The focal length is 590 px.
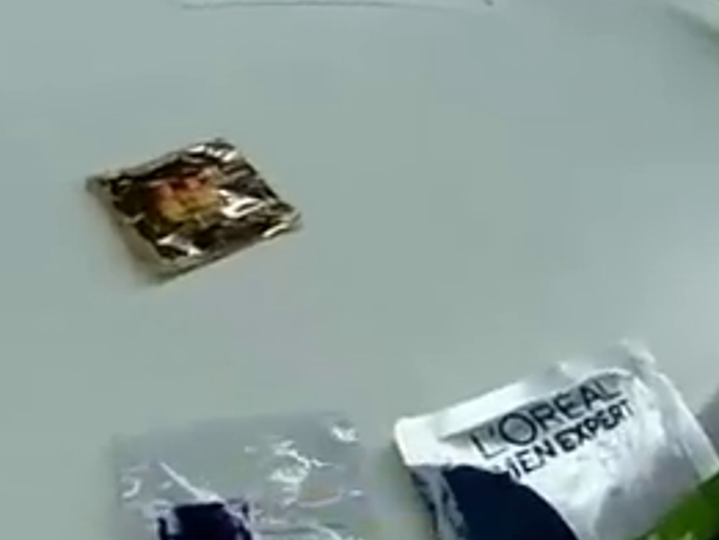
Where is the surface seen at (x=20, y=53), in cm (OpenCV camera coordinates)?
(-19.1, -13.6, 28.5)

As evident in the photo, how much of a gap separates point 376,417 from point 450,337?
4.3 centimetres

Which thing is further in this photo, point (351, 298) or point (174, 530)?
point (351, 298)

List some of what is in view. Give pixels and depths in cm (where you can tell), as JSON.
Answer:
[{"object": "clear sachet", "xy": [246, 535]}, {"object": "gold sachet", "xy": [191, 205], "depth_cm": 21.0}, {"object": "black-green sachet", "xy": [610, 530], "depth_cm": 15.0}]

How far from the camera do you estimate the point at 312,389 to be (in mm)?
167

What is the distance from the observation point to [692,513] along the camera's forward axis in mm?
160

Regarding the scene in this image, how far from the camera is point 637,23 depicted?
0.61m

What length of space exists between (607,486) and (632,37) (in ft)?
1.81

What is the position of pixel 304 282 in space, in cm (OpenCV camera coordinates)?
(-1.9, 0.4, 19.6)

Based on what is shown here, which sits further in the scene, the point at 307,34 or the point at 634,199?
the point at 307,34

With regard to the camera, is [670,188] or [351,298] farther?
[670,188]

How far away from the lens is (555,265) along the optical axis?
233mm

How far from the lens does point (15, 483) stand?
0.410 feet

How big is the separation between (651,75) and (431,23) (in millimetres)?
222

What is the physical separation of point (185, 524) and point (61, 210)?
0.13m

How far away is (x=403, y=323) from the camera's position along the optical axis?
192 millimetres

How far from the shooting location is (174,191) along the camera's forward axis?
0.21 meters

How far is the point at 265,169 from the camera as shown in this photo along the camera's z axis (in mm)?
236
